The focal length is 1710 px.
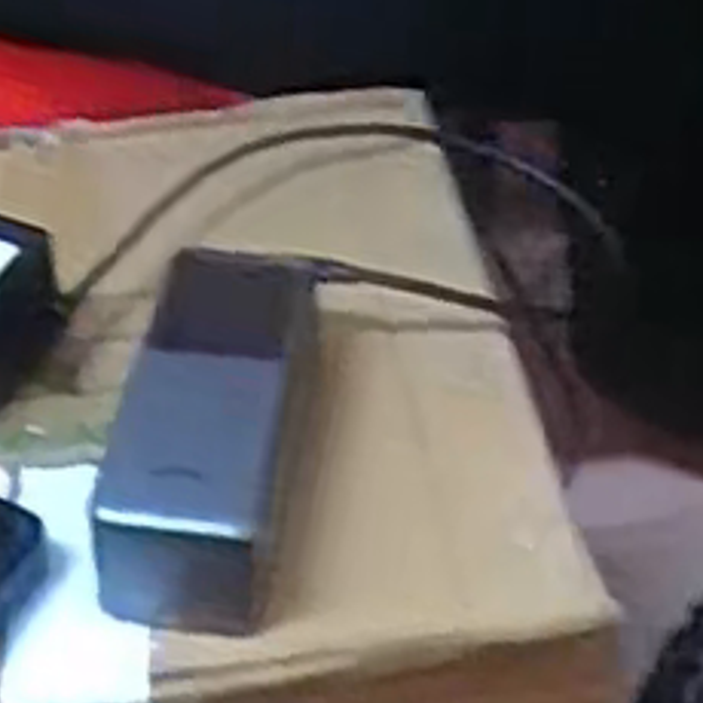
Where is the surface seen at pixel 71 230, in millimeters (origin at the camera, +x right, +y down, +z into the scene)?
(-124, -53, 749)

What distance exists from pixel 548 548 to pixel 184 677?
0.126 m

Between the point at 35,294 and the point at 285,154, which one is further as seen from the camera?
the point at 285,154

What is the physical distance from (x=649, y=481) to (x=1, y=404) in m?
0.727

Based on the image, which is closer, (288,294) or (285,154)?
(288,294)

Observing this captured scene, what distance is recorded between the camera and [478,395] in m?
0.613

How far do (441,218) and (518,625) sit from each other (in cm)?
20.7

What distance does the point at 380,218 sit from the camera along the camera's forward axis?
27.11 inches

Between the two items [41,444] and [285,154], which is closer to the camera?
[41,444]

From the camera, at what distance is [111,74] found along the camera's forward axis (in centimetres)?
84.2

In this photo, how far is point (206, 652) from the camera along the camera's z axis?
532 millimetres

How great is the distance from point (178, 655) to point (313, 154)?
0.254 meters

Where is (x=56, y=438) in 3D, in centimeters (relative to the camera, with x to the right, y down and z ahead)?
(-10.5, 3.1, 60.1)

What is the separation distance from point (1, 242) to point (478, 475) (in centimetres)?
18.8

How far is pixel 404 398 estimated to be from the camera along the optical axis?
2.048ft

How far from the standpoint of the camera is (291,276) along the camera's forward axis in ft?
2.066

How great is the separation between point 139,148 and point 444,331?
19.0cm

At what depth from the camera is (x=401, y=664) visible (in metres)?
0.539

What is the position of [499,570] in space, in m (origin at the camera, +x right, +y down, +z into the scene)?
(0.048, 0.071, 0.563)

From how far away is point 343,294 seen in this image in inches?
24.97

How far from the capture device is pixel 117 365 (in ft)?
2.151
